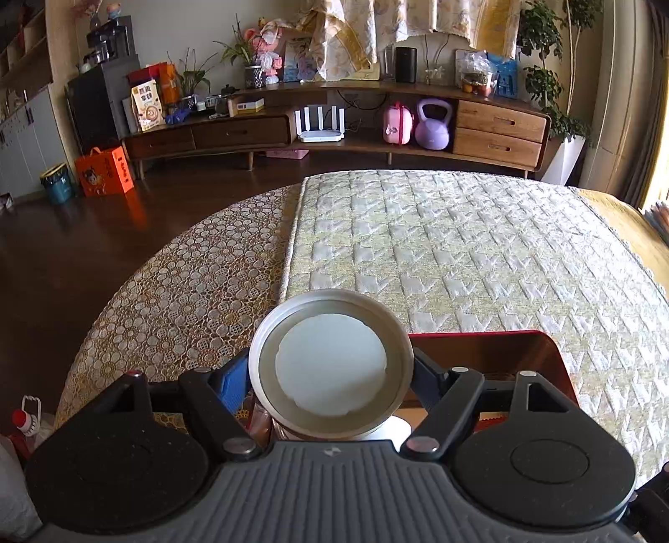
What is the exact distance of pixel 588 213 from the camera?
398mm

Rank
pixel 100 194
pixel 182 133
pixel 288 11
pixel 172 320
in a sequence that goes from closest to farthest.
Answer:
pixel 172 320 < pixel 288 11 < pixel 182 133 < pixel 100 194

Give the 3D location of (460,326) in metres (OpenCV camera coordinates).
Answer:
(0.110, 0.040, 0.250)

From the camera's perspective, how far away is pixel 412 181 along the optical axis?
0.424 meters

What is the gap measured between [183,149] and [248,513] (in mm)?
1923

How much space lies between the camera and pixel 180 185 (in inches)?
63.07

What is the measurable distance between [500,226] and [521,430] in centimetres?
36.4

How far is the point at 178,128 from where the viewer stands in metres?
1.489

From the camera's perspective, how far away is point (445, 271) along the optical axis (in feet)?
0.987

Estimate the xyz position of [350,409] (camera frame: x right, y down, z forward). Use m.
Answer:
(0.008, 0.051, 0.114)

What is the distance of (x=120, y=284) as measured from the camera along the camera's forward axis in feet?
3.404

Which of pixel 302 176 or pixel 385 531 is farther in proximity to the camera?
pixel 302 176

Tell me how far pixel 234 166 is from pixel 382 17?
1189 millimetres

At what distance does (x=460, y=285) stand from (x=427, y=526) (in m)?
0.273

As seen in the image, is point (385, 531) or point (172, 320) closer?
point (385, 531)

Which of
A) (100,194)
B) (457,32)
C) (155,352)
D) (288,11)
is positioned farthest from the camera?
(100,194)

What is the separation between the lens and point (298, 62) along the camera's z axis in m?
1.442

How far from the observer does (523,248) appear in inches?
12.79

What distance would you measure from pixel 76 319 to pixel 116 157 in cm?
114.1

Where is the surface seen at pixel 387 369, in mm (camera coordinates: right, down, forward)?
(23, 38, 125)

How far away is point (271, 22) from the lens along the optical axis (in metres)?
1.247

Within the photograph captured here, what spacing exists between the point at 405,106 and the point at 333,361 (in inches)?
63.30

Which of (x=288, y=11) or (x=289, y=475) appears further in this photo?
(x=288, y=11)
